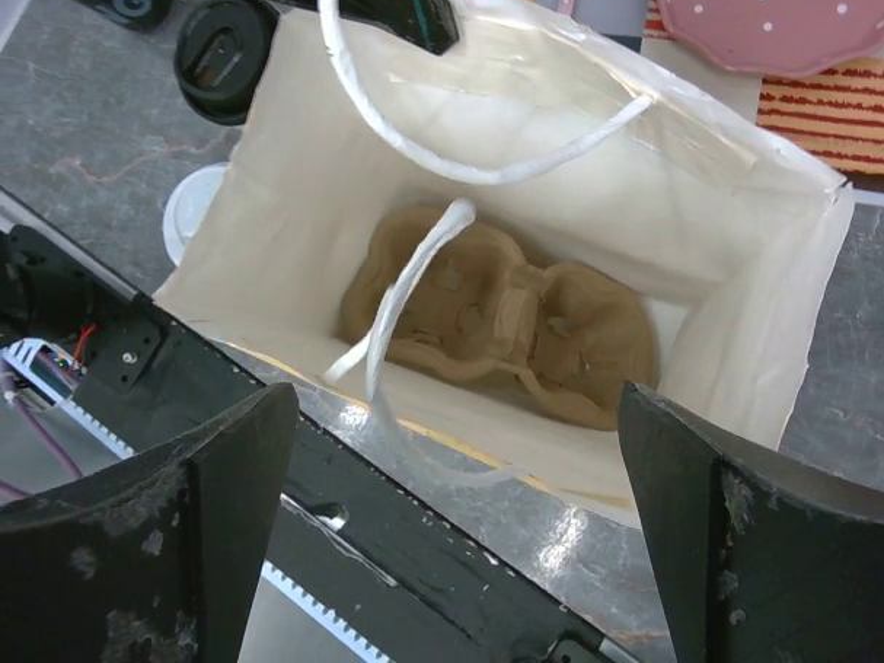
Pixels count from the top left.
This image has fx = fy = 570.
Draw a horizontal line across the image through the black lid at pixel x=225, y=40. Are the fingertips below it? Yes
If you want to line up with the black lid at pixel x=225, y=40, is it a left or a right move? Left
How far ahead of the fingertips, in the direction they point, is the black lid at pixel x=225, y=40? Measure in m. 0.305 meters
